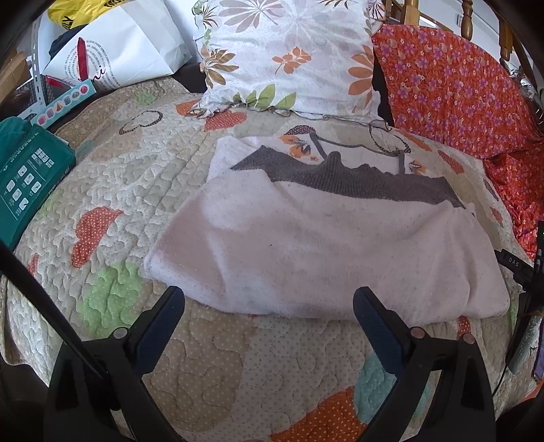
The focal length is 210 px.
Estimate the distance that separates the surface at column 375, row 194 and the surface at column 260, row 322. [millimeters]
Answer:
174
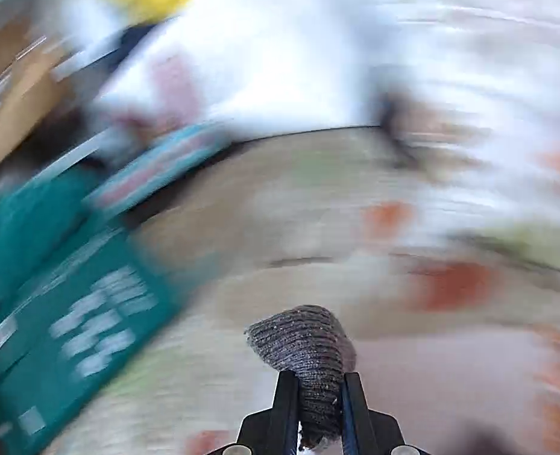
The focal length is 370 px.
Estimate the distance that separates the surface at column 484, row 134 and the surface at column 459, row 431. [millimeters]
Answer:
296
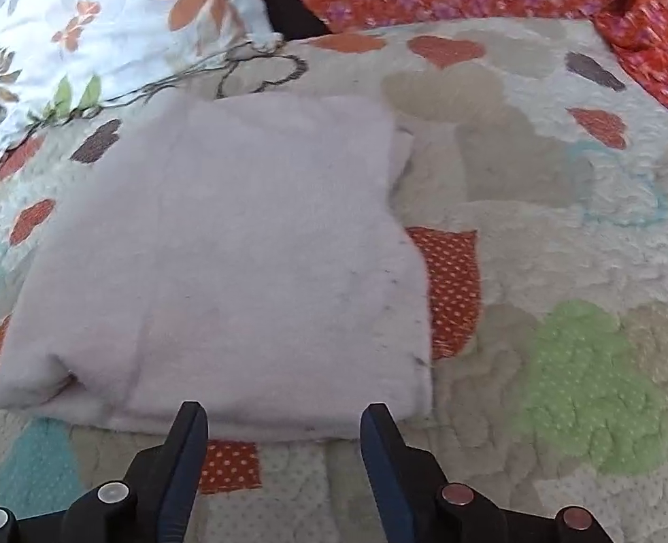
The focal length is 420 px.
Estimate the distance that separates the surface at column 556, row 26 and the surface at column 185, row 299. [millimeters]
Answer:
589
